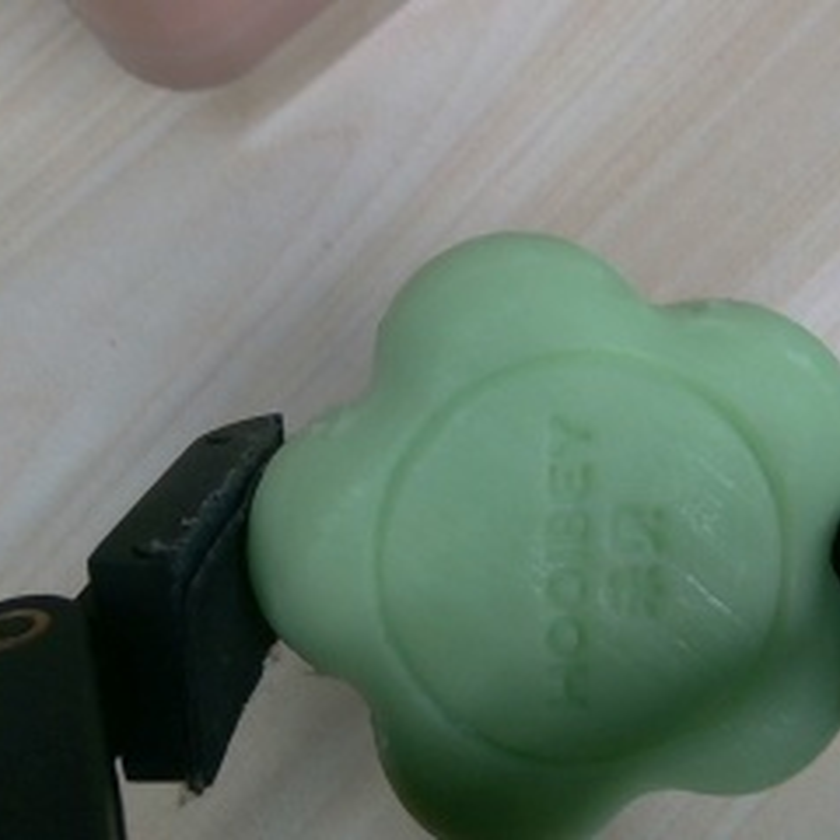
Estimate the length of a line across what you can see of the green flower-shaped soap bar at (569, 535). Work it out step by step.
Physical span: about 5.8 cm
Edge pixels: (253, 535), (831, 535)
Span in the image = 831 - 253 = 578 px
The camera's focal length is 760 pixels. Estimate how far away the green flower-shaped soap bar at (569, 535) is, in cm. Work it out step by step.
Distance from the camera = focal length * physical span / span in the image = 760 * 5.8 / 578 = 7.6 cm
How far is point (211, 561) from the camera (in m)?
0.072
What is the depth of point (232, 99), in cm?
15.4
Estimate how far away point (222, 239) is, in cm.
15.3
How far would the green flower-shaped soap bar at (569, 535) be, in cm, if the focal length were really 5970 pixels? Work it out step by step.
Distance from the camera = focal length * physical span / span in the image = 5970 * 5.8 / 578 = 59.9 cm
